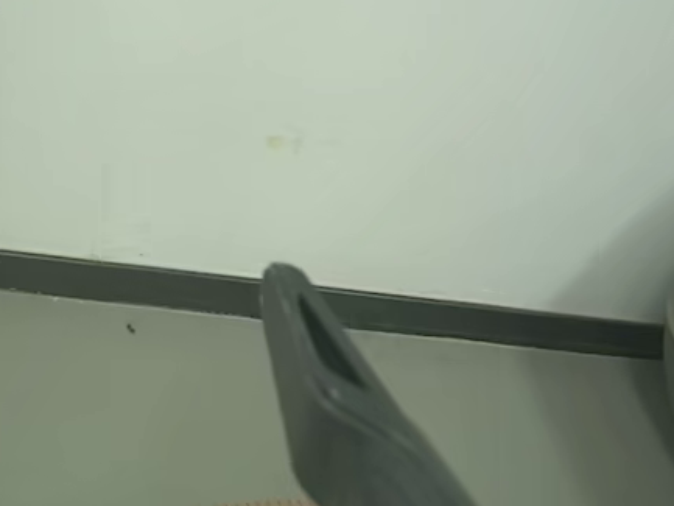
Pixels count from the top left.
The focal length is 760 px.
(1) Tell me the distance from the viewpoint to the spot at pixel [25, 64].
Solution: Roughly 22.5 inches from the viewpoint.
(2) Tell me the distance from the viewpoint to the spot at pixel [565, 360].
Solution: Roughly 34.1 inches from the viewpoint.
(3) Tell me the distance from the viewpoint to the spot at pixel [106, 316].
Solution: Roughly 28.2 inches from the viewpoint.
